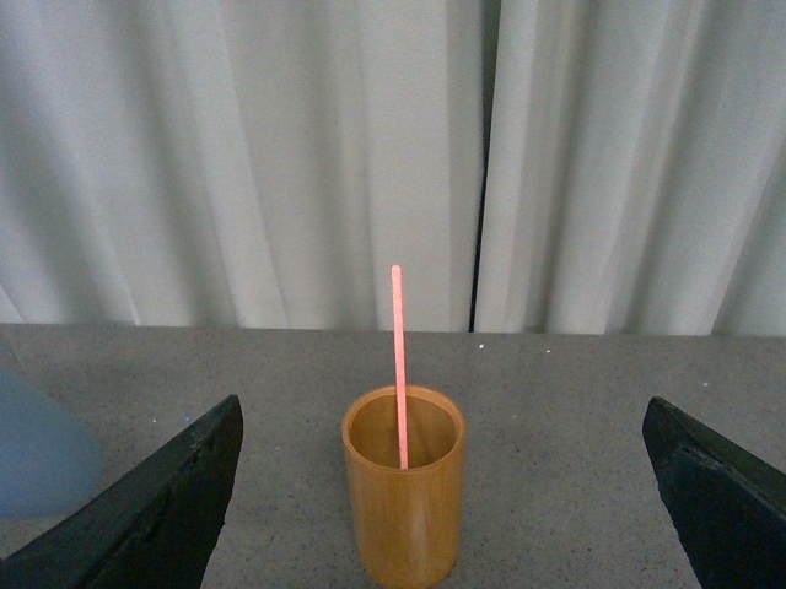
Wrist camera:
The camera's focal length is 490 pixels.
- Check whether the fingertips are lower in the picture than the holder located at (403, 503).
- no
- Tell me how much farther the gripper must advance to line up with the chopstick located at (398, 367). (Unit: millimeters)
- 202 mm
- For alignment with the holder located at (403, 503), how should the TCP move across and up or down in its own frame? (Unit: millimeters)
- left: 3 mm, down: 189 mm
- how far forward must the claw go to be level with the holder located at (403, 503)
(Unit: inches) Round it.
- 5 in
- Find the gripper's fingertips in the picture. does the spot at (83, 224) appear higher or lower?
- higher
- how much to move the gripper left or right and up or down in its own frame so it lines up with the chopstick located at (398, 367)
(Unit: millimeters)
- left: 6 mm, down: 145 mm
